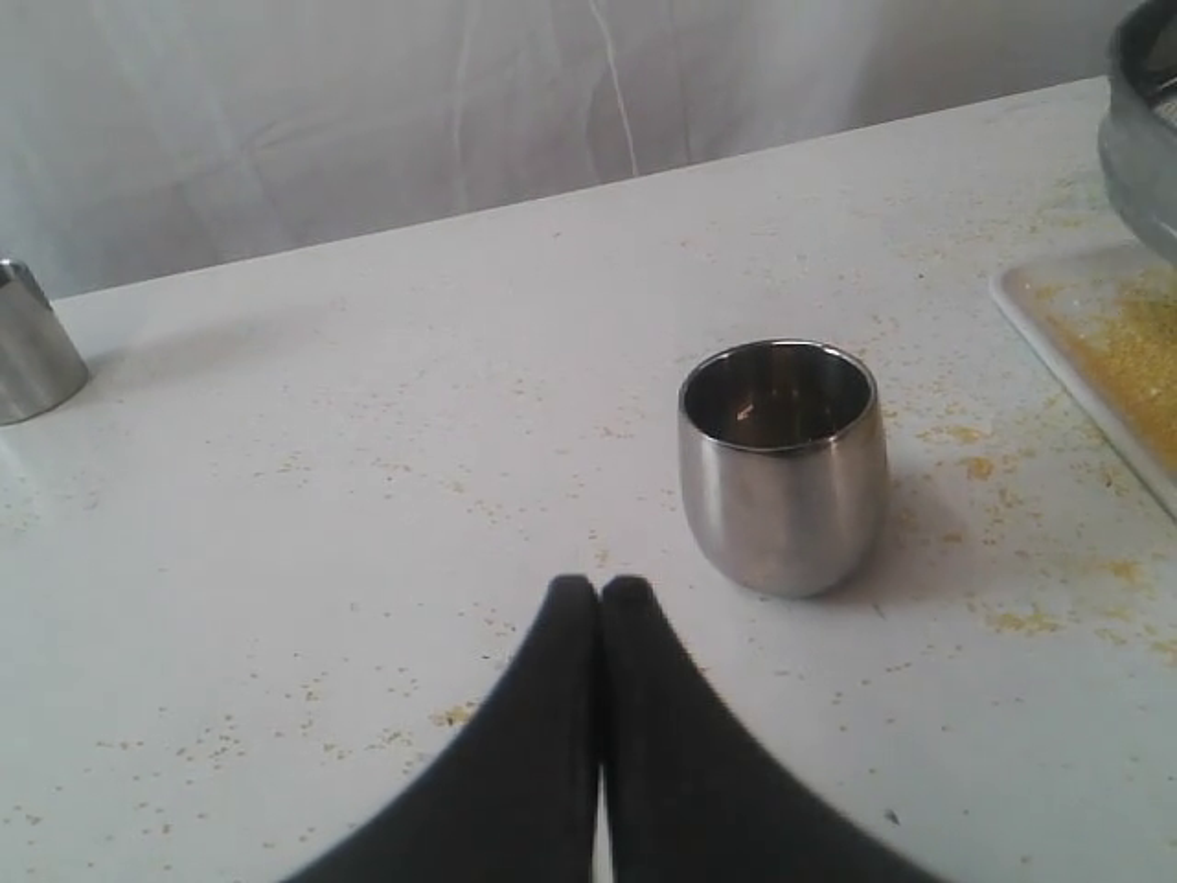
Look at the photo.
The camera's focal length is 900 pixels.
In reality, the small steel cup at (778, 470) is 6.8 cm wide.
